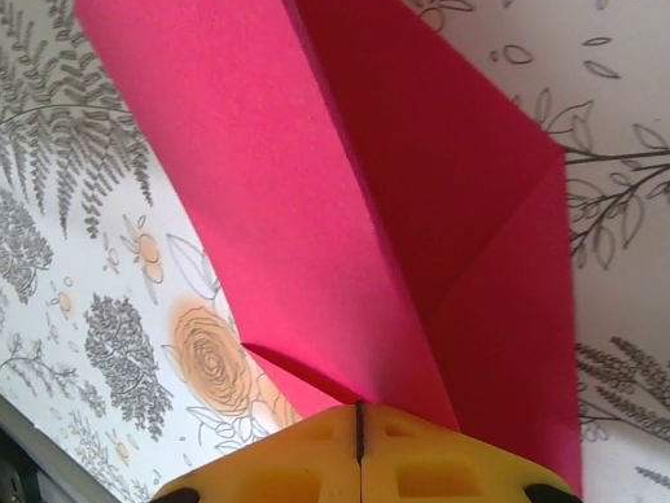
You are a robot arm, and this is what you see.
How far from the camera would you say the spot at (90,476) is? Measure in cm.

27.3cm

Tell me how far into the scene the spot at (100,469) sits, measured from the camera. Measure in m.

0.260m

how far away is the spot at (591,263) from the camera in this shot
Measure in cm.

8.8cm

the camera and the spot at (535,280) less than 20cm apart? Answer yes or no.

Yes

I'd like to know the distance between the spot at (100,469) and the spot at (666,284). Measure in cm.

26.9cm

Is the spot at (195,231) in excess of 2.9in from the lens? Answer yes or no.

Yes

